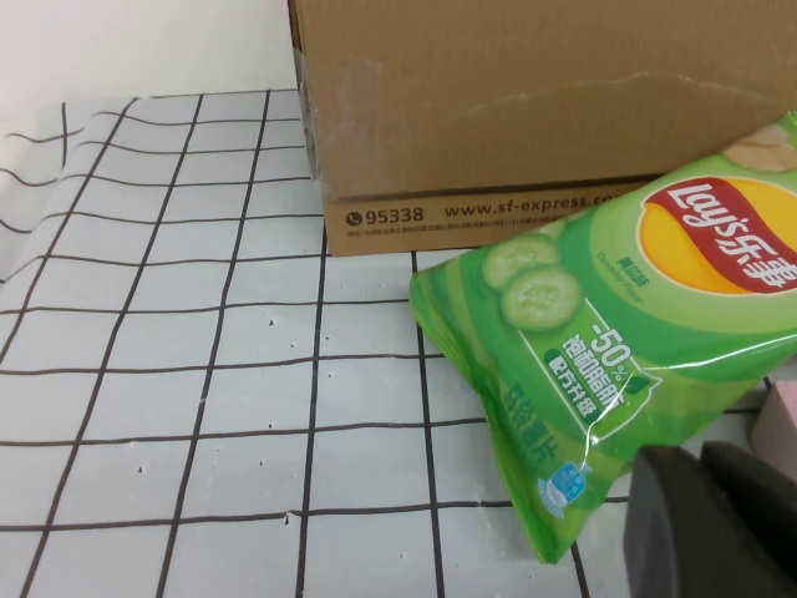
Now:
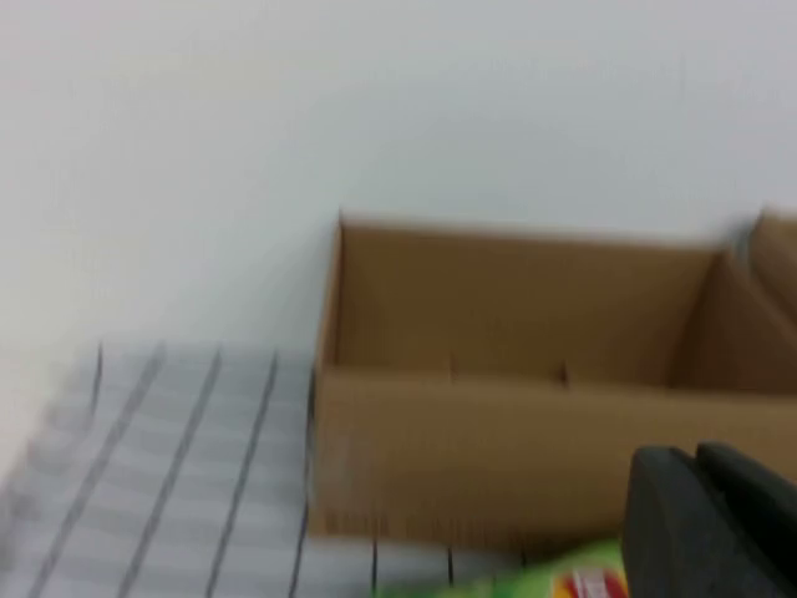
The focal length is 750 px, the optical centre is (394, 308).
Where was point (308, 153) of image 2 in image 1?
out of view
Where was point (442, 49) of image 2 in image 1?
out of view
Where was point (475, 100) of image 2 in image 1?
out of view
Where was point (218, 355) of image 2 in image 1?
[203, 106]
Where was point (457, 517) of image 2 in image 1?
[507, 192]
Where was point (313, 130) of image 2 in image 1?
out of view
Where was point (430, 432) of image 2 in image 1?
[459, 56]
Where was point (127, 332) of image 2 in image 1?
[93, 92]
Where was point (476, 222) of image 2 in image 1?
out of view
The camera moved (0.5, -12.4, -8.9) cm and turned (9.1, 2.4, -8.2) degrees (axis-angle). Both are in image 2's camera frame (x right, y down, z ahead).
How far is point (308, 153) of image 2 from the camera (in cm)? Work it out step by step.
In image 1: out of view, so can't triangulate
Depth ≈ 57.6 cm
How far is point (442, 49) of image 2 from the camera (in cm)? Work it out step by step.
In image 1: out of view, so can't triangulate
Depth ≈ 53.4 cm
